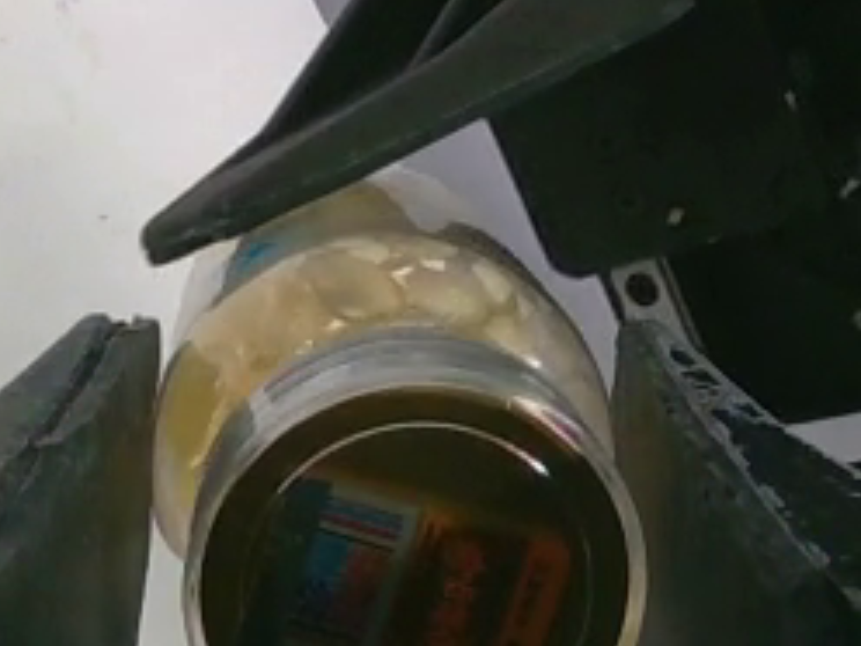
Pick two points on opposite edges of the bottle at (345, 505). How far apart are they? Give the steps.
Actual size ≈ 3.8 cm
Endpoints: (180, 549), (610, 436)
Apparent size = √((610 - 180)² + (549 - 436)²) = 445 px
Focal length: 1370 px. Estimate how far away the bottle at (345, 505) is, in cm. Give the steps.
Distance = focal length × actual size / apparent size = 1370 × 3.8 / 445 = 11.7 cm
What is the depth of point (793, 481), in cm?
9.7
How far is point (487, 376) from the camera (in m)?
0.115
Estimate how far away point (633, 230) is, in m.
0.197
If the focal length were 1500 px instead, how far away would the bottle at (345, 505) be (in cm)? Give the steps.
Distance = focal length × actual size / apparent size = 1500 × 3.8 / 445 = 12.8 cm
